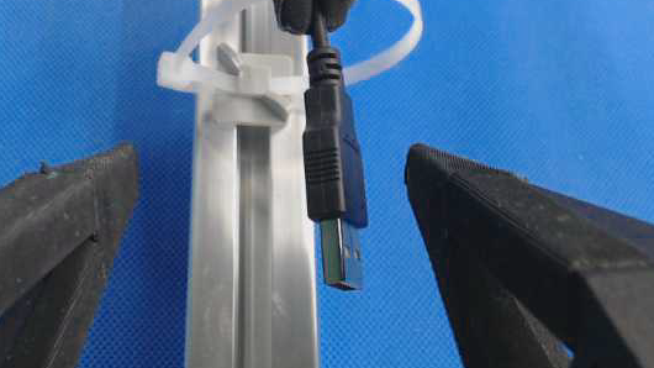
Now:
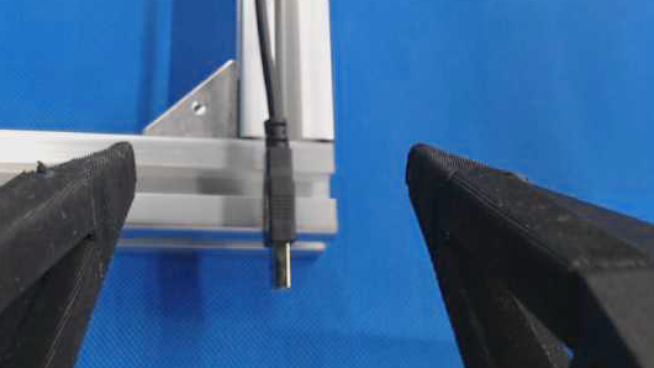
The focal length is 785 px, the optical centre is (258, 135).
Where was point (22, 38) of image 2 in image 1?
out of view
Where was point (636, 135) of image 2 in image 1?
out of view
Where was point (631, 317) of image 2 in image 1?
on the gripper
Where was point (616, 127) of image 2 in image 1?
out of view
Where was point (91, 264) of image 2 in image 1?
on the gripper
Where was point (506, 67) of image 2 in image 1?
out of view
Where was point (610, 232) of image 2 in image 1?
on the gripper
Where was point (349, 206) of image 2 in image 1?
out of view
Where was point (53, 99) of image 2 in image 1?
out of view
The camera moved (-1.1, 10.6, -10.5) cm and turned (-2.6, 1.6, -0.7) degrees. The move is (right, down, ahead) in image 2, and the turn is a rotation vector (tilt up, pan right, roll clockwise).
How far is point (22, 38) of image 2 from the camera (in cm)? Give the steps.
In image 1: out of view, so can't triangulate
Depth ≈ 26.7 cm
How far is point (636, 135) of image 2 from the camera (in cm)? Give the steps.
In image 1: out of view, so can't triangulate
Depth ≈ 28.4 cm
